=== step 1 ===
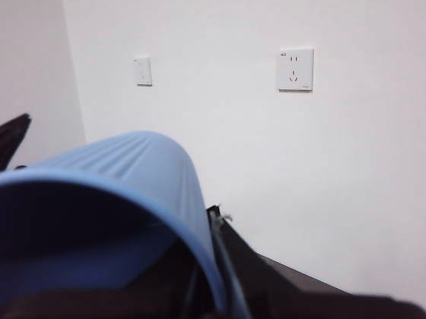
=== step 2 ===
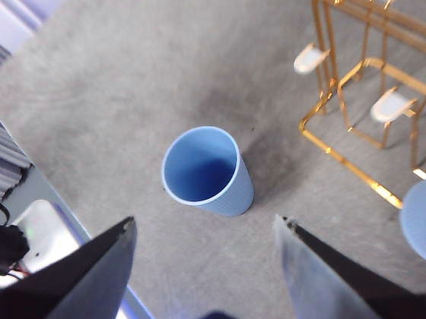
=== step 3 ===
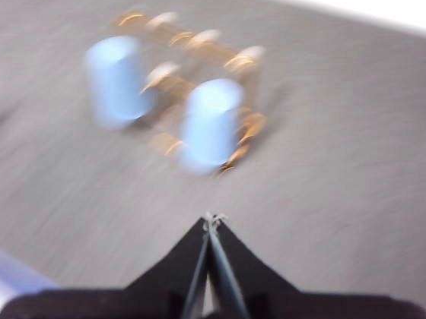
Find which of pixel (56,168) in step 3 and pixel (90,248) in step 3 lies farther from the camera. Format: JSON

{"answer": "pixel (56,168) in step 3"}

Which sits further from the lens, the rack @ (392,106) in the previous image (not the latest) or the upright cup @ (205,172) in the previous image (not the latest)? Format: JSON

{"answer": "upright cup"}

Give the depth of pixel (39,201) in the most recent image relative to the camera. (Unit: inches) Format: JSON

{"answer_in": 20.4}

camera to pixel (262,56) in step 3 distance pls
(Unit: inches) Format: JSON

{"answer_in": 27.8}

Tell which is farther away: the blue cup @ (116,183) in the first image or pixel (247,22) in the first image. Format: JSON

{"answer": "pixel (247,22) in the first image"}

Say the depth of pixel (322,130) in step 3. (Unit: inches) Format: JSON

{"answer_in": 23.5}

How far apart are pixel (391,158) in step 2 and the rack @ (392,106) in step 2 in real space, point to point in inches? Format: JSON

{"answer_in": 5.6}

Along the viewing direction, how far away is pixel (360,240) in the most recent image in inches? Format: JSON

{"answer_in": 19.0}

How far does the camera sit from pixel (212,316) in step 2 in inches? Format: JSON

{"answer_in": 14.9}

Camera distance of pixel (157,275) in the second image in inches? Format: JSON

{"answer_in": 16.6}

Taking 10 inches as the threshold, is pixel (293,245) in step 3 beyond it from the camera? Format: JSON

{"answer": true}

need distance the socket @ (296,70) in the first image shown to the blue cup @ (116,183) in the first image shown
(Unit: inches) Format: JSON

{"answer_in": 29.1}

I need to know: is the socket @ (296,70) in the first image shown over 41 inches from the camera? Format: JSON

{"answer": false}

